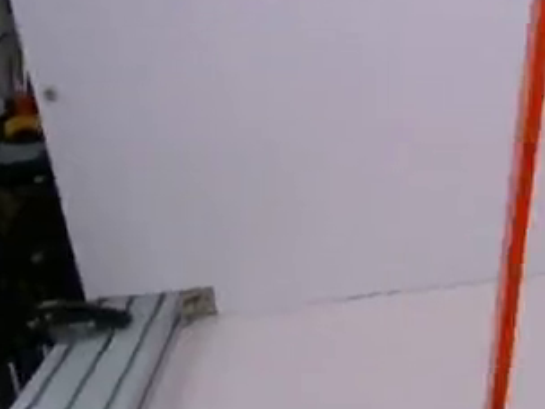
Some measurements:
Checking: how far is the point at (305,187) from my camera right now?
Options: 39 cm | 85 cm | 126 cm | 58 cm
85 cm
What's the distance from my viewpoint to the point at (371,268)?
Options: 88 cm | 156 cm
88 cm
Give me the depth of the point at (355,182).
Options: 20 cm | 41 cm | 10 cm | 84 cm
84 cm
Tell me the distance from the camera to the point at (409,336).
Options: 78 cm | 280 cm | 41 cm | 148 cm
78 cm
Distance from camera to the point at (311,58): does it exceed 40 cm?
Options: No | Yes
Yes
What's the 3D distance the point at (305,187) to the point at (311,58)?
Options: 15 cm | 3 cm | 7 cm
15 cm
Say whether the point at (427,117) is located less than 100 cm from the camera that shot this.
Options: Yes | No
Yes
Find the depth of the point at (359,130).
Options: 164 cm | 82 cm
82 cm
